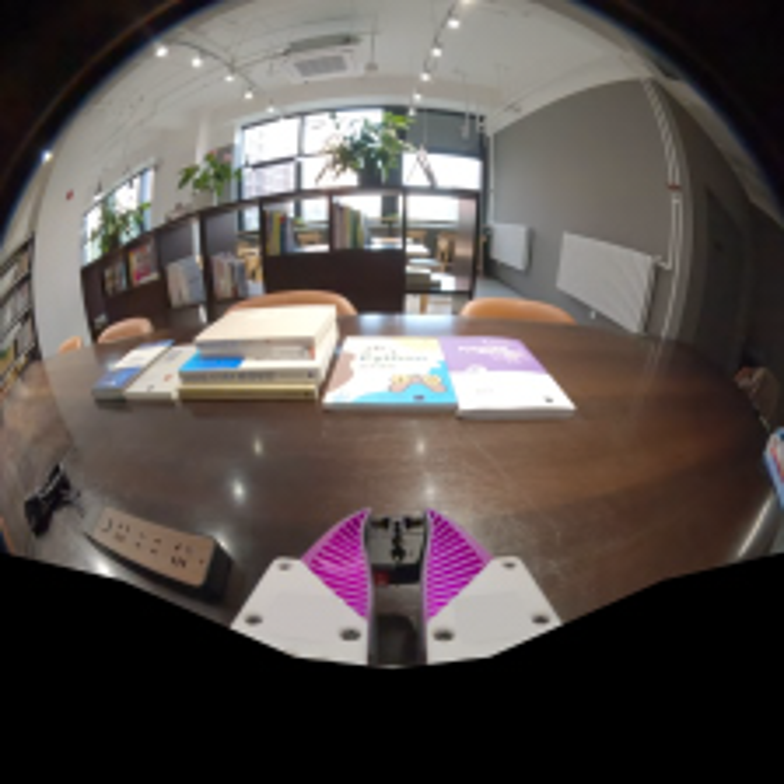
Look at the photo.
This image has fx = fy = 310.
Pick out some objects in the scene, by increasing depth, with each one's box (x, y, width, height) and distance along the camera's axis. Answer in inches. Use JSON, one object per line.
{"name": "blue and white book", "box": [178, 326, 162, 59], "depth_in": 17.5}
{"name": "stack of books", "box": [178, 304, 162, 95], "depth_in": 18.2}
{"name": "purple and white book", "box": [441, 336, 133, 84], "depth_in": 19.4}
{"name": "orange chair", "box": [228, 290, 129, 25], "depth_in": 33.9}
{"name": "orange chair", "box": [462, 298, 112, 28], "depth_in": 34.3}
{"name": "green potted plant", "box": [318, 112, 98, 74], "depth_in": 49.8}
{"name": "green potted plant", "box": [178, 150, 64, 56], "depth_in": 52.6}
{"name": "stack of books", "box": [332, 203, 39, 45], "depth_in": 57.0}
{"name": "stack of books", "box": [266, 210, 32, 46], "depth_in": 57.6}
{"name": "dark wooden bookshelf", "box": [80, 186, 400, 154], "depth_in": 59.2}
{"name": "stack of books", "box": [210, 252, 38, 49], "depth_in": 60.8}
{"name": "stack of books", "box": [164, 256, 42, 52], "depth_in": 61.1}
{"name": "white radiator", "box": [556, 234, 98, 98], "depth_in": 83.6}
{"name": "white radiator", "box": [490, 224, 38, 46], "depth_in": 171.2}

